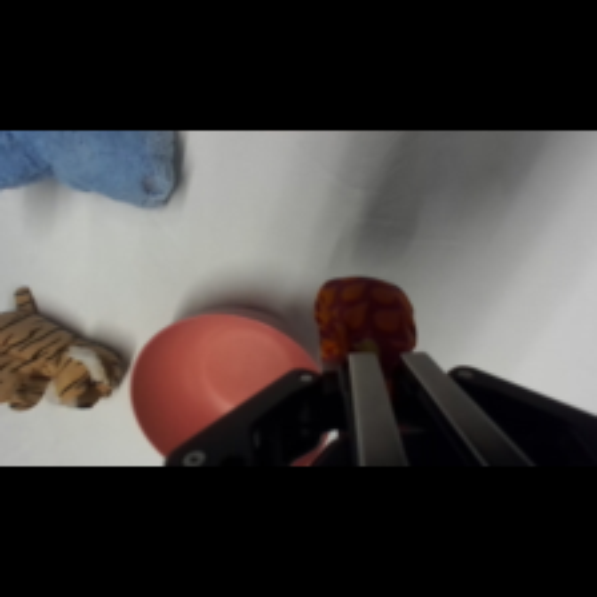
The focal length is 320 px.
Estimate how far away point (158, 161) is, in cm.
23.0
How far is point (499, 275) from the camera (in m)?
0.271
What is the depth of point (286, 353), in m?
0.303
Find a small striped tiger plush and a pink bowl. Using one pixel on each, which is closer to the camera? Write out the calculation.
Small striped tiger plush: at (38, 358), depth ≈ 28.5 cm
Pink bowl: at (201, 369), depth ≈ 31.8 cm
Depths: 28.5 < 31.8
Closer: small striped tiger plush
